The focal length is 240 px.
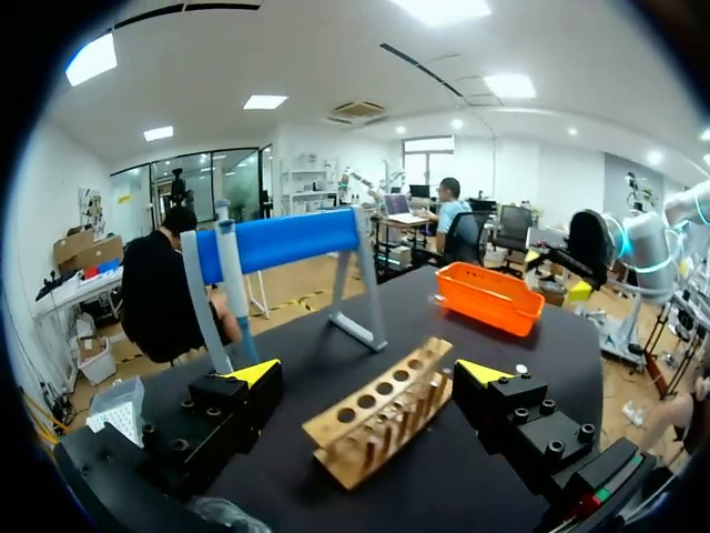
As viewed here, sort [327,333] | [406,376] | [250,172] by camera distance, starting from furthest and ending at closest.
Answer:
1. [250,172]
2. [327,333]
3. [406,376]

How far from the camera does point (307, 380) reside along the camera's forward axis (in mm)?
373

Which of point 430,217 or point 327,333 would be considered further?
point 430,217

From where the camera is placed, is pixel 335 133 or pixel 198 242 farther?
pixel 335 133

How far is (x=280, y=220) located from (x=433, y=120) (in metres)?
4.84

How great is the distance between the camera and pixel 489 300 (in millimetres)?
500

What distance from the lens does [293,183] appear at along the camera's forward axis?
172.68 inches

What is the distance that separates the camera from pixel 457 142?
473.4 centimetres

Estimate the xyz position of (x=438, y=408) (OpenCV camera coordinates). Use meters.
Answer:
(0.106, 0.193, 0.301)

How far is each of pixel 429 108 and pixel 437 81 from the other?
118.4cm

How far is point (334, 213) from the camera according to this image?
1.224ft

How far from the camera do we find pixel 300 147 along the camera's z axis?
425.6cm

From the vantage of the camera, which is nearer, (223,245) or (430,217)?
(223,245)

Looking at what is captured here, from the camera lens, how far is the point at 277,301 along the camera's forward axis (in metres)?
2.26

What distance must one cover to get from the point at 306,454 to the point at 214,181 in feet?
19.58

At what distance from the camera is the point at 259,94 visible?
2.29 meters

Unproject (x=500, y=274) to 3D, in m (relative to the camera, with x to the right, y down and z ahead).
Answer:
(0.379, -0.010, 0.593)

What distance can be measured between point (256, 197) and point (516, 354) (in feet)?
20.28

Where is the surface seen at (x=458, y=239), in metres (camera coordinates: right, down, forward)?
(0.673, -0.286, 1.628)

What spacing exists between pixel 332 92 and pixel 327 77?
559mm

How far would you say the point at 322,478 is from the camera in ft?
0.68

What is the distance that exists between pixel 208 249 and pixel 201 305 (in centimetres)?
7.1

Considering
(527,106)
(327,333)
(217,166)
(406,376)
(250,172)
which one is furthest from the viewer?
(250,172)
